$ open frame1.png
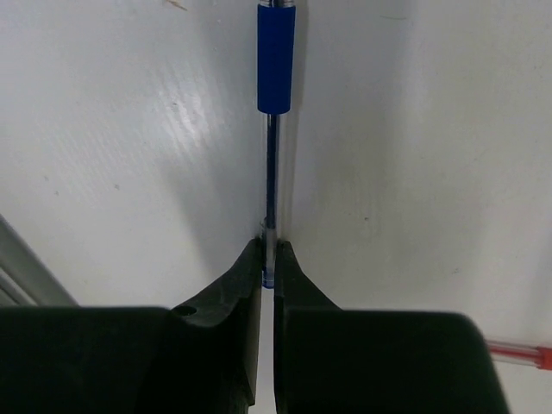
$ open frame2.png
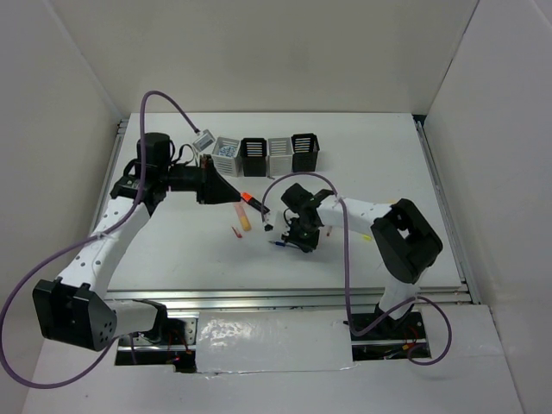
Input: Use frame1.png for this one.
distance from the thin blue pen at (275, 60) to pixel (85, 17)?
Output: ~5.8 centimeters
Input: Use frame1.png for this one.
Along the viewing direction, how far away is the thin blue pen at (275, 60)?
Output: ~9.6 centimeters
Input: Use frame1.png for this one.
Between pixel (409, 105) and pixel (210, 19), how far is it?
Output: ~6.7 centimeters
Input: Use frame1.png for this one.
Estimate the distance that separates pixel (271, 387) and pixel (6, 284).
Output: ~18.8 centimeters
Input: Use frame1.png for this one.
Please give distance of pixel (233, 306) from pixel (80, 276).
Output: ~13.0 centimeters
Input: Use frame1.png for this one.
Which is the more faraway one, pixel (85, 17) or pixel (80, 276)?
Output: Pixel (80, 276)
